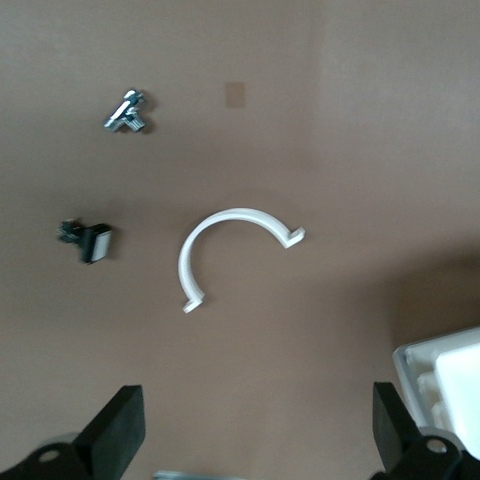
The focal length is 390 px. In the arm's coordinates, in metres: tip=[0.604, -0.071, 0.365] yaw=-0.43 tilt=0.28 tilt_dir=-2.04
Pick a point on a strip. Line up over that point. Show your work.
Strip: at (203, 229)
Where the gripper would land: (279, 190)
Error right in the image ≈ -0.104 m
Error up in the image ≈ -0.051 m
Image right, in the arm's axes = (cos(yaw), sin(yaw)) = (cos(-0.43), sin(-0.43)) = (0.909, -0.417)
Image up, in the arm's axes = (-sin(yaw), cos(yaw)) = (0.417, 0.909)
Move = error right × image right + error up × image up = -0.104 × (0.909, -0.417) + (-0.051) × (0.417, 0.909) = (-0.116, -0.003) m
Target = tip + move = (0.604, -0.071) + (-0.116, -0.003) = (0.488, -0.074) m
Length of the move = √((-0.116)² + (-0.003)²) = 0.116 m
Lined up already (within 0.02 m)? 0.116 ≥ 0.02, so no
